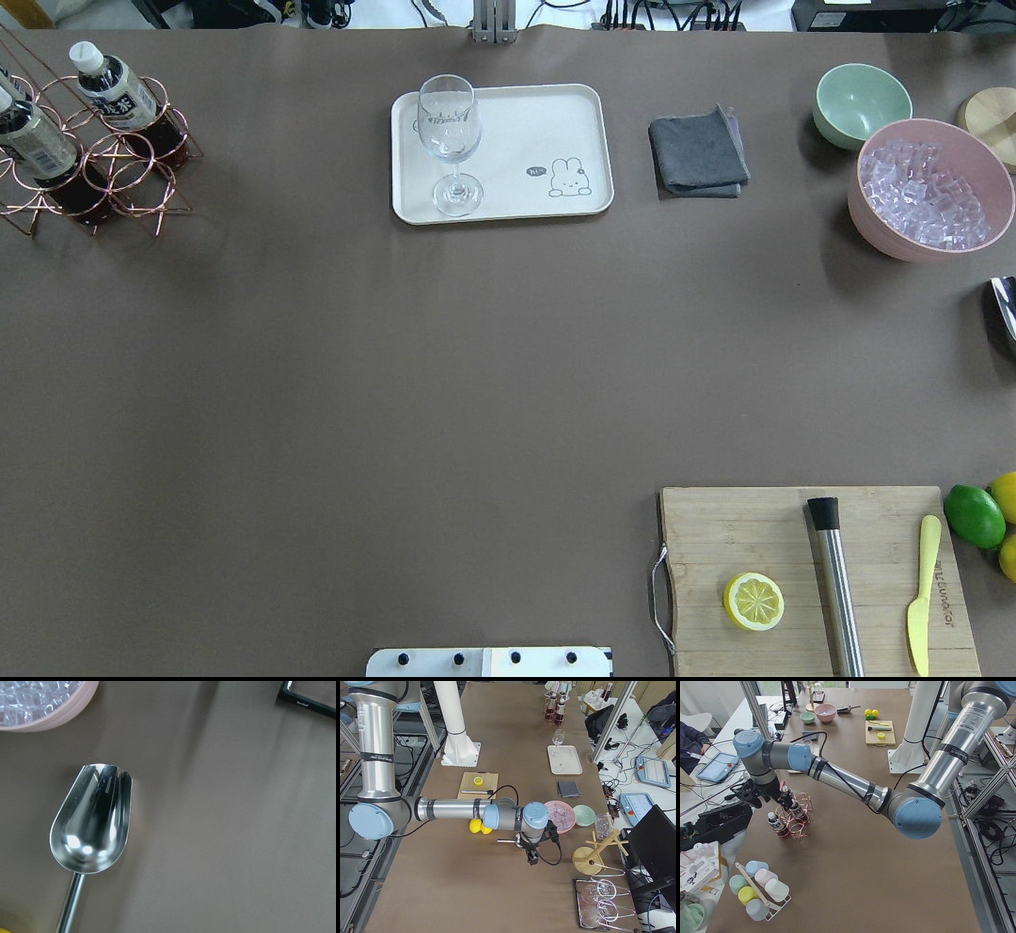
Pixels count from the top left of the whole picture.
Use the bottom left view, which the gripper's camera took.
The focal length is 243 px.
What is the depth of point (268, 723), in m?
0.333
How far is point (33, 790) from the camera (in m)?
0.346
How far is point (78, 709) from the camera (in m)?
0.283
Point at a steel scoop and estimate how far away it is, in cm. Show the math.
Location: (95, 823)
Edges: (50, 830), (113, 863)
Size in the image = √((113 − 50)² + (863 − 830)²) = 71 px
True size ≈ 8.9 cm
Depth = focal length × true size ÷ size in the image = 243 × 8.9 ÷ 71 = 30.5 cm
